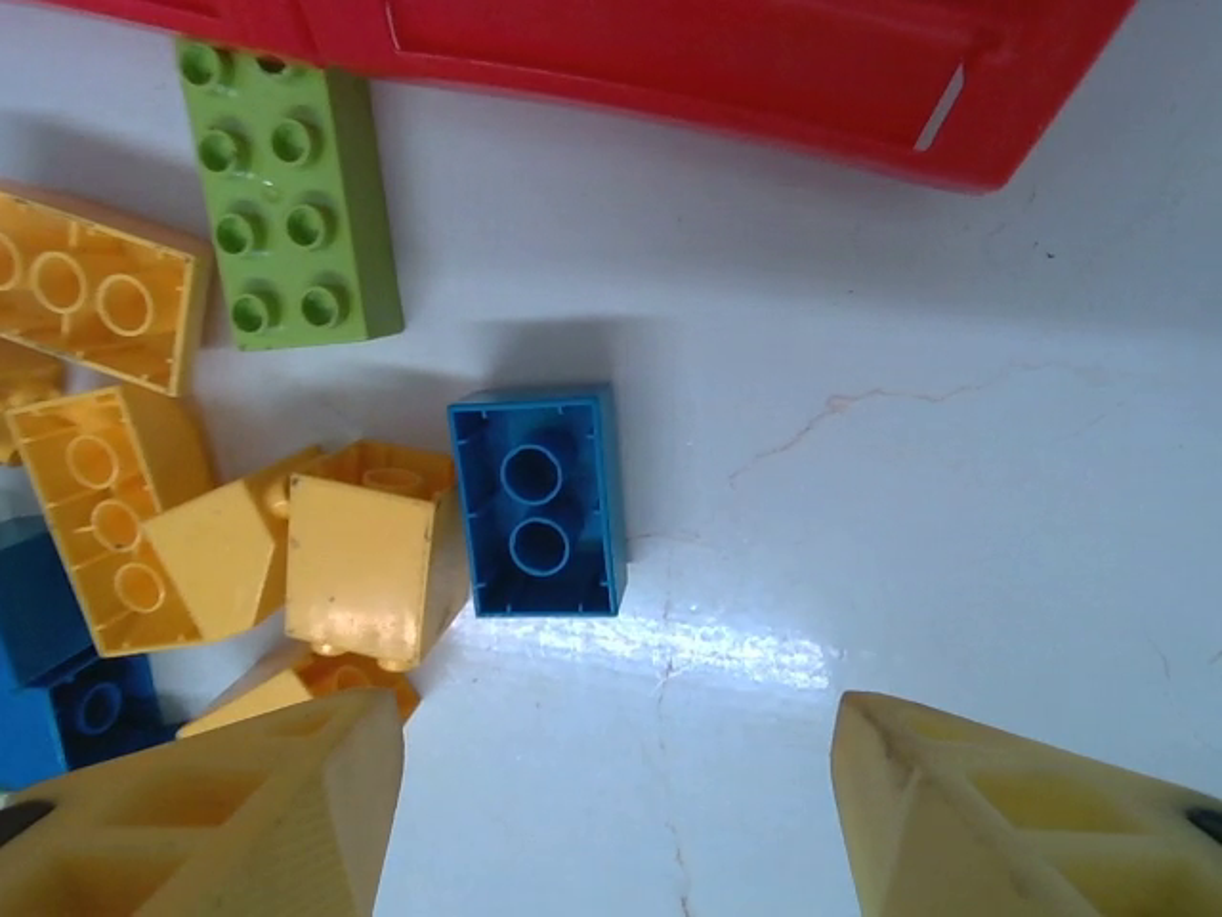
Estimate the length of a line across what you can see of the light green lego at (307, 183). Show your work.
Physical size ≈ 3.5 cm
Edges: (206, 199), (378, 173)
Size in the image = √((378 - 206)² + (199 - 173)²) = 174 px
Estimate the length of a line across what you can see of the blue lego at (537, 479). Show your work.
Physical size ≈ 4.9 cm
Edges: (530, 390), (549, 615)
Size in the image = √((549 - 530)² + (615 - 390)²) = 226 px
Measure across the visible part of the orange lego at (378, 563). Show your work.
Physical size ≈ 5.0 cm
Edges: (375, 657), (383, 443)
Size in the image = √((383 - 375)² + (657 - 443)²) = 214 px
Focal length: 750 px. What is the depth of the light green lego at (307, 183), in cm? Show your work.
Depth = focal length · physical size / size in the image = 750 · 3.5 / 174 = 15.1 cm
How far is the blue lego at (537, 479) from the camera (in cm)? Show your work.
Depth = focal length · physical size / size in the image = 750 · 4.9 / 226 = 16.3 cm
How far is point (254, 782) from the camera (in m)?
0.070
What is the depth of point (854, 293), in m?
0.159
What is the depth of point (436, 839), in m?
0.212
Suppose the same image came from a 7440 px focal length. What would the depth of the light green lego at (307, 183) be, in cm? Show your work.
Depth = focal length · physical size / size in the image = 7440 · 3.5 / 174 = 149.7 cm
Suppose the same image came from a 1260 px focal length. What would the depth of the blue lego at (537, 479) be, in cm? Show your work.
Depth = focal length · physical size / size in the image = 1260 · 4.9 / 226 = 27.3 cm
